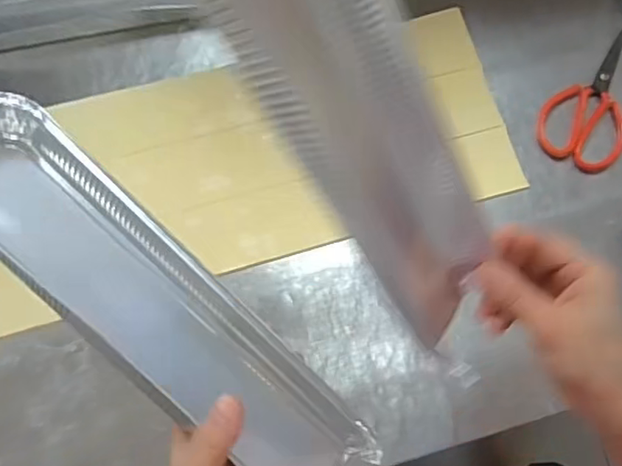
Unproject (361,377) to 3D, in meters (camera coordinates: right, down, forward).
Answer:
(0.057, 0.149, 0.589)

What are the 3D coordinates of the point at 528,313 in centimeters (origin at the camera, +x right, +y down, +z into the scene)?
(12.7, 4.7, 31.7)

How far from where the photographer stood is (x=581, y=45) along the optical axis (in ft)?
2.264

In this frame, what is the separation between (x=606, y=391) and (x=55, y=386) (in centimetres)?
54.9

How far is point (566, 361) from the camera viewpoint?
0.302m

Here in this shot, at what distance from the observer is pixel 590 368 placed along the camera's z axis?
297mm

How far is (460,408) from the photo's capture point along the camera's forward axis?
1.870ft

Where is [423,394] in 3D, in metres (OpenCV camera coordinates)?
(0.119, 0.167, 0.575)

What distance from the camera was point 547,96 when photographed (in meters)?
0.668

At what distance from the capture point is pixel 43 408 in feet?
2.123

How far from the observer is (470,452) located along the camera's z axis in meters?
1.275

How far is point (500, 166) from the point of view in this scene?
64.8cm

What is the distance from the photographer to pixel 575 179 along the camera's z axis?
629 mm
